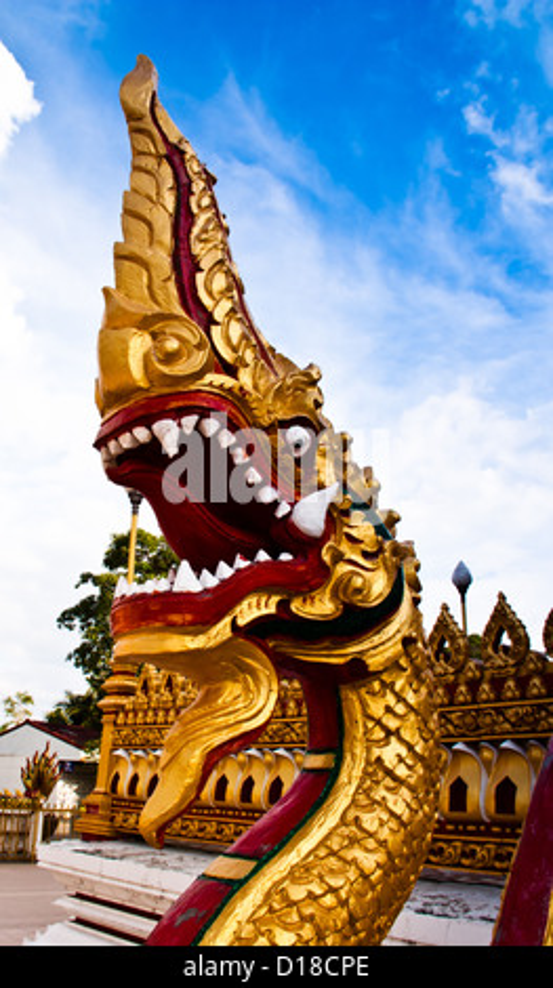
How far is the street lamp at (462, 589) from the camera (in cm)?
362.5
